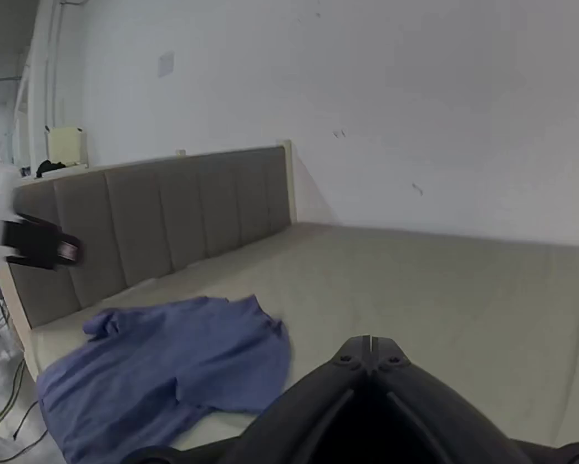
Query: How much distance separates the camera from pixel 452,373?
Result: 0.417 metres
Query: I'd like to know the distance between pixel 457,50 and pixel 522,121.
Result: 0.341 metres
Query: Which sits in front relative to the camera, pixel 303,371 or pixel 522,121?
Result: pixel 303,371
